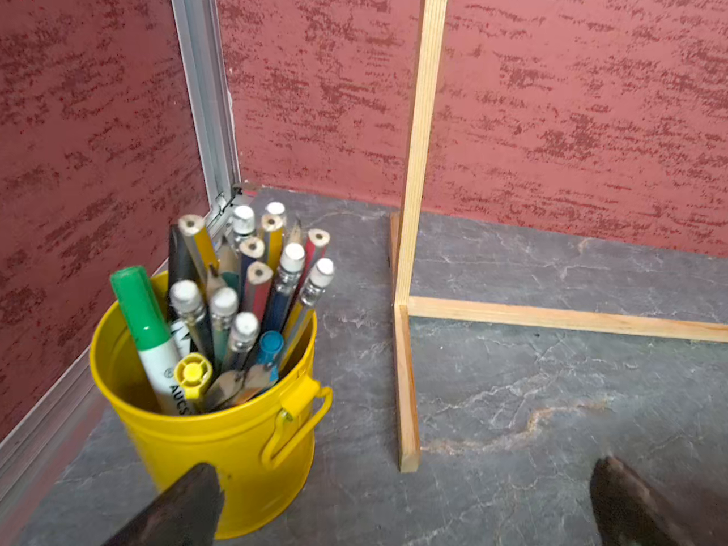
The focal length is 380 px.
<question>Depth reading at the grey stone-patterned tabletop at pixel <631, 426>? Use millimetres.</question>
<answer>approx. 286mm</answer>
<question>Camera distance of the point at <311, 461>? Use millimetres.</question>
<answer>approx. 258mm</answer>
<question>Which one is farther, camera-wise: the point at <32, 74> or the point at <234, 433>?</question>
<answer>the point at <32, 74></answer>
